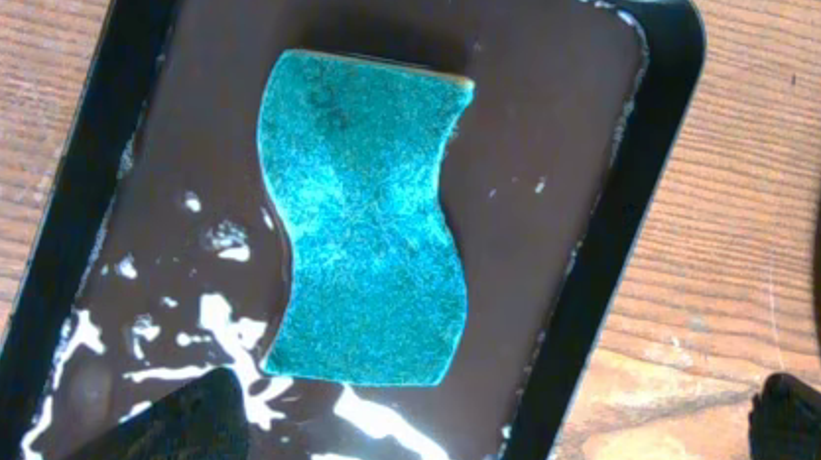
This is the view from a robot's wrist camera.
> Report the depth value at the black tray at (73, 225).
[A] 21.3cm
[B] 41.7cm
A
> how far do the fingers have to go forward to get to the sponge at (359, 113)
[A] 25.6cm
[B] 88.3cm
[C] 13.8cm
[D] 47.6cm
C
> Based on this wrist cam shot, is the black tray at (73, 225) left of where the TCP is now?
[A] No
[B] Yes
B
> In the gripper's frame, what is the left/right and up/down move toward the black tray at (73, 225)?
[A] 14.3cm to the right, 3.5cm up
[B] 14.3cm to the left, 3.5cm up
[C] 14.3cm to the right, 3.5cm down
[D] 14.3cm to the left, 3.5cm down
D
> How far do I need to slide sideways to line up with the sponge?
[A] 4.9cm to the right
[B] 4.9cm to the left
B
